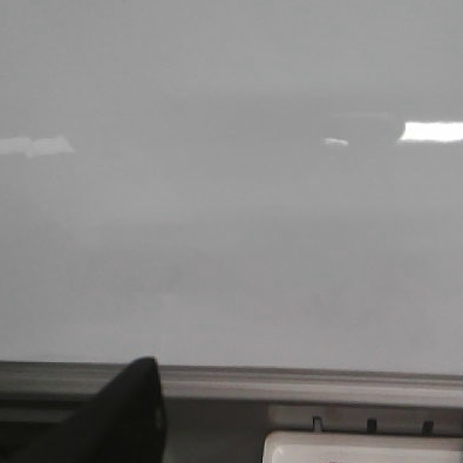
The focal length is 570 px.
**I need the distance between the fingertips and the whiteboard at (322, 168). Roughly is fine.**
~18 cm

